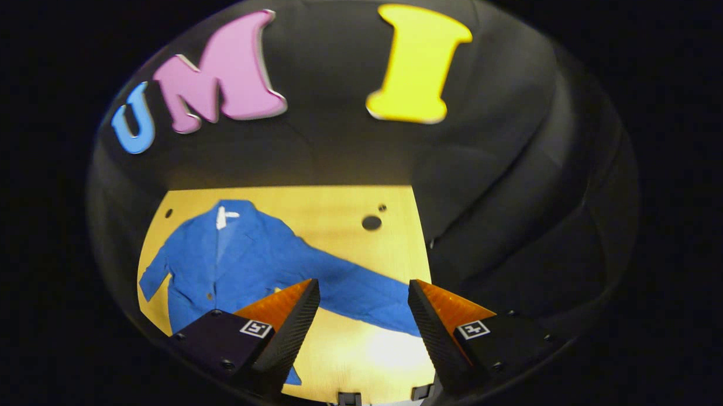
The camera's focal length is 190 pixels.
Operator: How far is the spot at pixel (403,281) located from the spot at pixel (480,131) in m?
Robot: 0.443m.
Operator: What's the camera depth reading for the spot at pixel (282,100) in m?
Robot: 0.280m.
Operator: Could you tell me how far apart the spot at pixel (410,217) and the spot at pixel (309,181) really are in m?
Robot: 0.328m.
